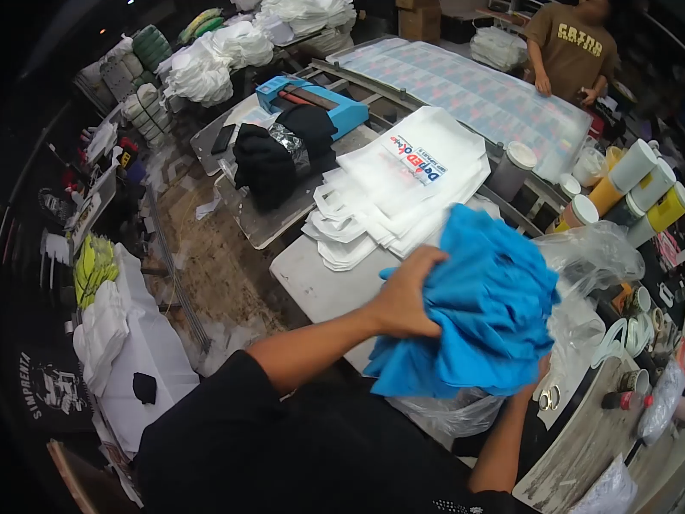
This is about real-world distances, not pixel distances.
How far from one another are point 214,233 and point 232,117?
3.490 feet

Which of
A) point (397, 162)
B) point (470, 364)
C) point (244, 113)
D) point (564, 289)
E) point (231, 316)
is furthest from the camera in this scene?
point (231, 316)

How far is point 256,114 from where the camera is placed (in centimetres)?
101.5

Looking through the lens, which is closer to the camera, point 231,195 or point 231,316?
point 231,195

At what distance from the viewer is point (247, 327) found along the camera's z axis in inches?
60.59

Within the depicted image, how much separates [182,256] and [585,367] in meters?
2.429

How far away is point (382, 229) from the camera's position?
0.661 m

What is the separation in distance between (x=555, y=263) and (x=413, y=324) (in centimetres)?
50.9

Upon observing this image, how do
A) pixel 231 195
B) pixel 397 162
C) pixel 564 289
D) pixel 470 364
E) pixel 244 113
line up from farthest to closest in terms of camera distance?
pixel 244 113 → pixel 231 195 → pixel 397 162 → pixel 564 289 → pixel 470 364

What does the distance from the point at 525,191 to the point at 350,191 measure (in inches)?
48.15

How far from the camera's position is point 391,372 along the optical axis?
1.098ft

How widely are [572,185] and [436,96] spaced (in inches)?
25.95

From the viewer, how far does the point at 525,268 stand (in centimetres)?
24.9

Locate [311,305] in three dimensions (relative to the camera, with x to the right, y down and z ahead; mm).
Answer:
(-80, 120, 653)

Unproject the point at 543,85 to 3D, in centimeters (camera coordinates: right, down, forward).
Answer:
(90.7, -82.7, 76.9)

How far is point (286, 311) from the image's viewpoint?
61.12 inches

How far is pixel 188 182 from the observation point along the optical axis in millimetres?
2306

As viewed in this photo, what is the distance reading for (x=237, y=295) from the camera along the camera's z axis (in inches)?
64.50

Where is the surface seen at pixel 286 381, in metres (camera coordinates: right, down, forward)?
(-0.074, 0.154, 0.299)

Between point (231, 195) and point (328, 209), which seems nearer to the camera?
point (328, 209)

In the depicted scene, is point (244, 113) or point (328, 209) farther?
point (244, 113)

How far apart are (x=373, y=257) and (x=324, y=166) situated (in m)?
0.321

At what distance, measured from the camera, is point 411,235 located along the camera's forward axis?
25.36 inches
